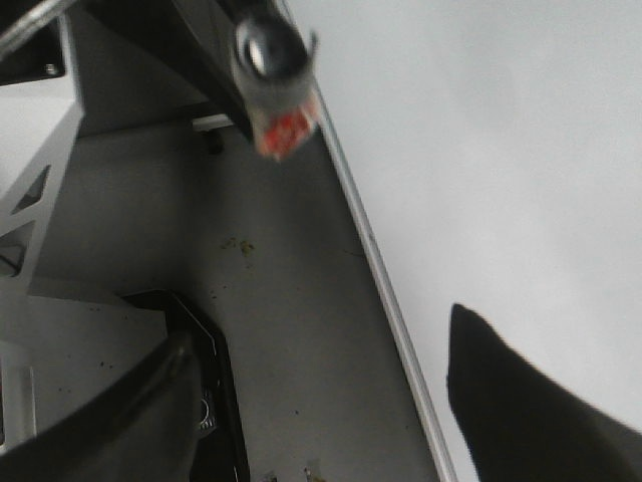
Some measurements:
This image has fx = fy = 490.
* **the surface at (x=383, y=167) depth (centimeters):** 48.0
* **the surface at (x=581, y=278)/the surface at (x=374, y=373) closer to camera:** surface at (x=581, y=278)
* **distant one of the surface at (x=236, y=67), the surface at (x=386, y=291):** surface at (x=386, y=291)
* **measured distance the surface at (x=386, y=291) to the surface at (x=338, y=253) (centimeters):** 70.7
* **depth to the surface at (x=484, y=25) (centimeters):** 39.2
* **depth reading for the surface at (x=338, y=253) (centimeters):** 116.9
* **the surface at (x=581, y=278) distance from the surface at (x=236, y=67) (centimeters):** 28.0
